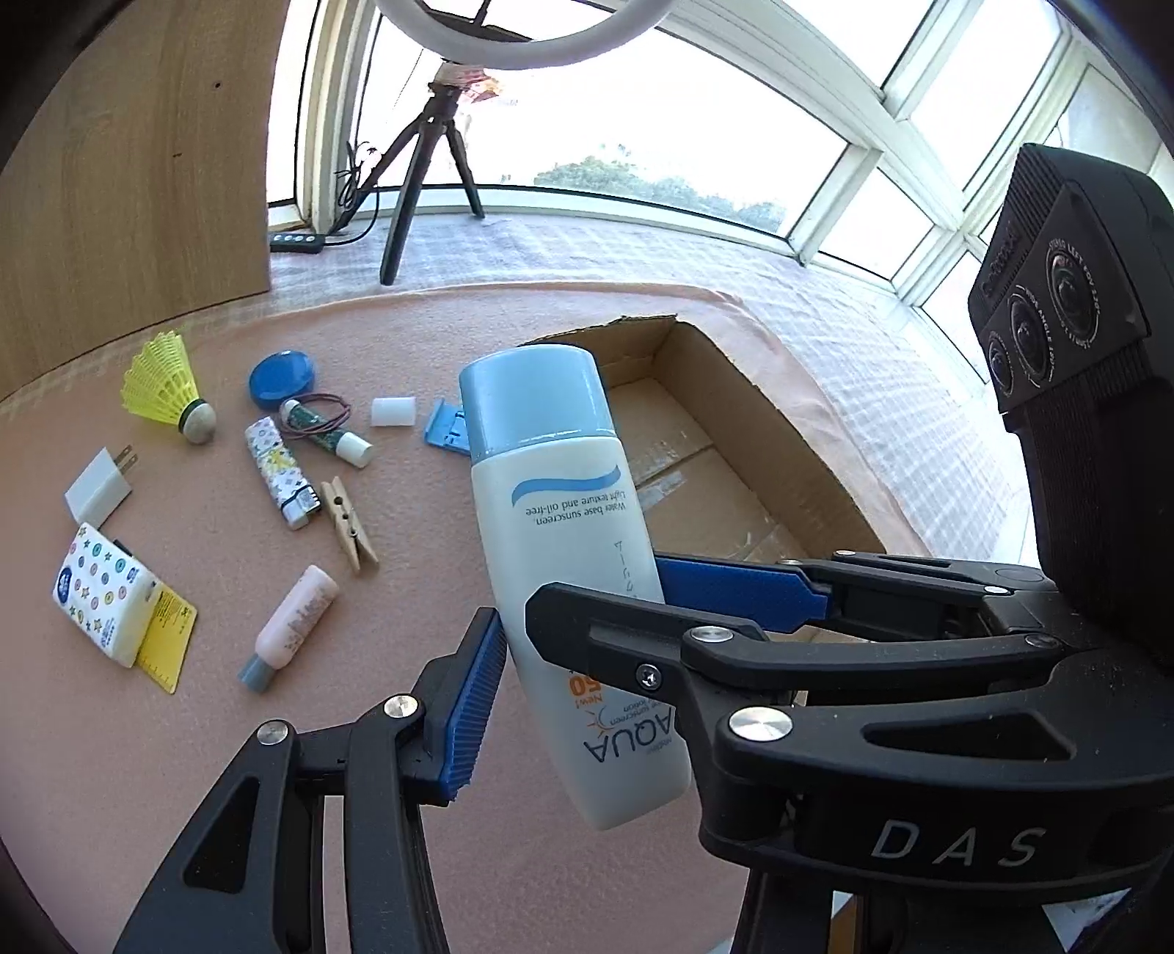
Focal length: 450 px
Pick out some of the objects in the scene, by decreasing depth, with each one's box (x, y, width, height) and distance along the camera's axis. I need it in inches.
cardboard box: [542, 316, 342, 247], 13.4 in
blue round container: [249, 350, 66, 61], 9.7 in
wooden clothespin: [321, 476, 58, 99], 8.6 in
pink tube: [238, 564, 101, 129], 6.6 in

